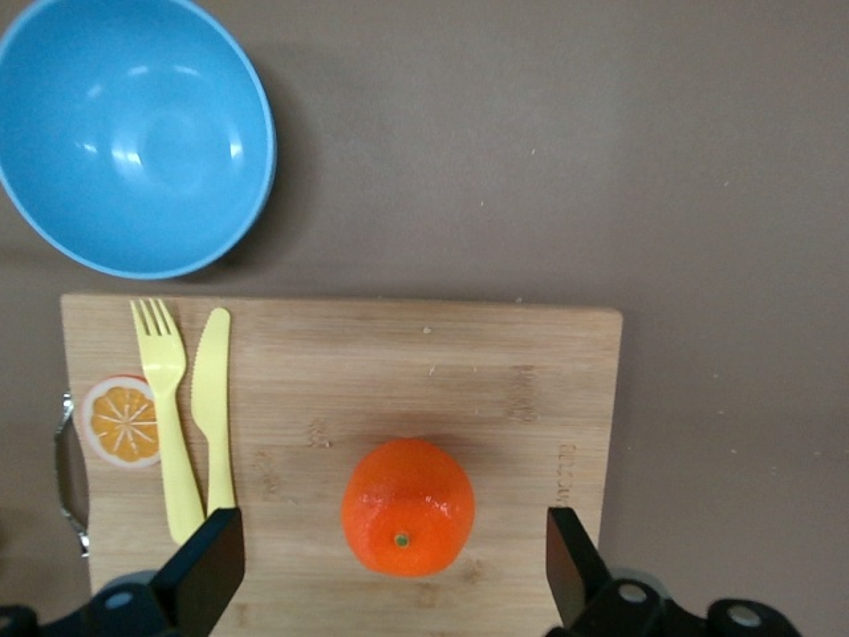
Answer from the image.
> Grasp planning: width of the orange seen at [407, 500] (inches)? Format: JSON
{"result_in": 2.9}
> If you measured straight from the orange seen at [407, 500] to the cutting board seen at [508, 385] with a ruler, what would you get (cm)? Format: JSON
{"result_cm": 9.1}
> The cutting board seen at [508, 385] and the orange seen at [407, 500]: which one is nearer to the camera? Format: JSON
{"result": "orange"}
